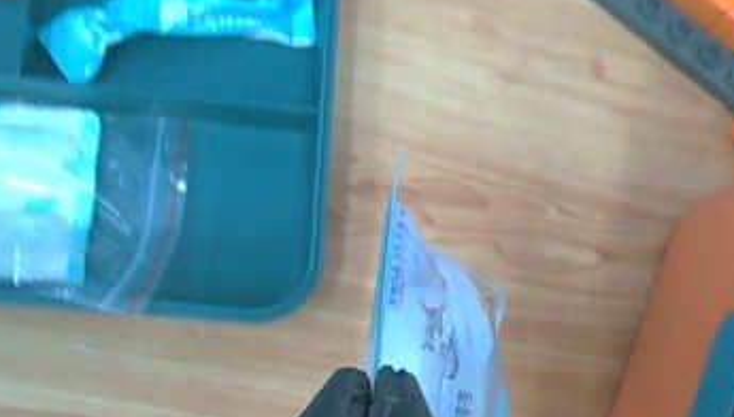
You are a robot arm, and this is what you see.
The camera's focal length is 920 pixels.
distance camera the spot at (67, 113)
No need to be exact. Tell me briefly.
Its depth is about 337 mm.
Are the camera and the spot at (403, 115) separated by more than 550 mm? (yes/no)
no
Would you say the spot at (409, 379) sits under 60 mm away from the camera? (yes/no)
no
Let me know the depth of the spot at (666, 126). No need to be exact. Tell me briefly.
Looks like 383 mm.
distance camera the spot at (492, 122)
No need to be exact. Tell me briefly.
It's about 371 mm away.
How distant is the spot at (492, 122) from the spot at (666, 126)? No need to be exact. Tell me briefly.
~76 mm
Give the depth of the spot at (132, 213) relative to the camera. No need to be exact. Tell me briefly.
About 331 mm from the camera.
